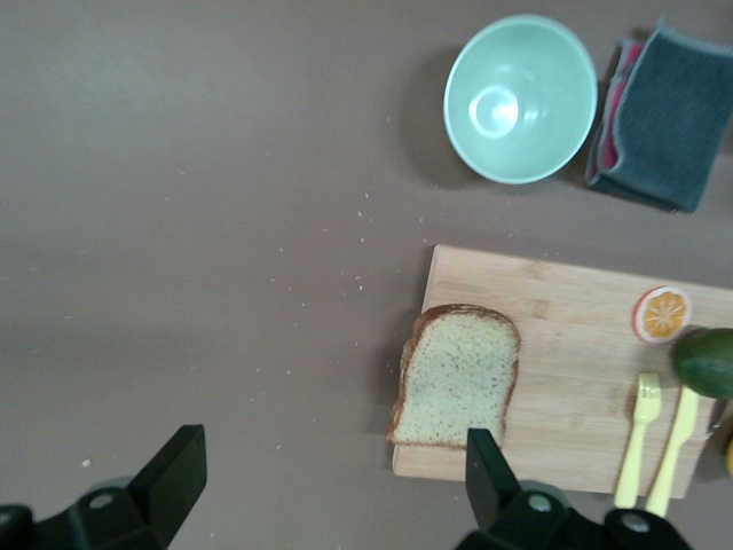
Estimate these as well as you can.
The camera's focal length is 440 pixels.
Operator: How far does the wooden cutting board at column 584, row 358 sit from the gripper fingertips?
a: 7.8 inches b: 14.0 inches
Robot: b
Operator: Required end-effector translation to the blue bowl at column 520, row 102?
a: right by 5.6 inches; up by 7.2 inches; forward by 9.2 inches b: left by 5.6 inches; up by 7.2 inches; forward by 9.2 inches c: right by 5.6 inches; down by 7.2 inches; forward by 9.2 inches d: left by 5.6 inches; down by 7.2 inches; forward by 9.2 inches
Robot: a
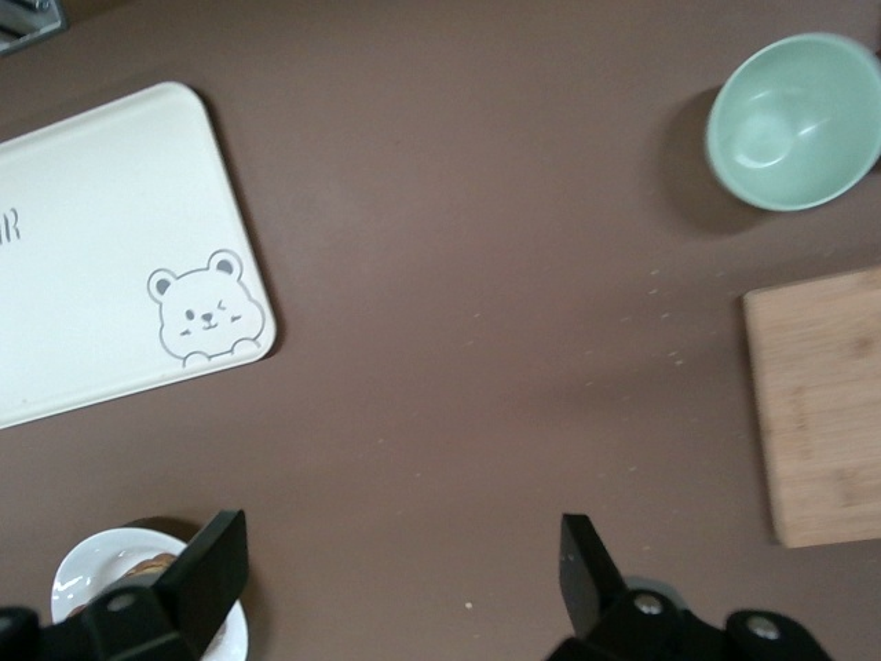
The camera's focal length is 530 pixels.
Operator: How far does the wooden cutting board at column 815, row 331 sit from the gripper fingertips?
a: 17.1 inches b: 8.6 inches
Robot: a
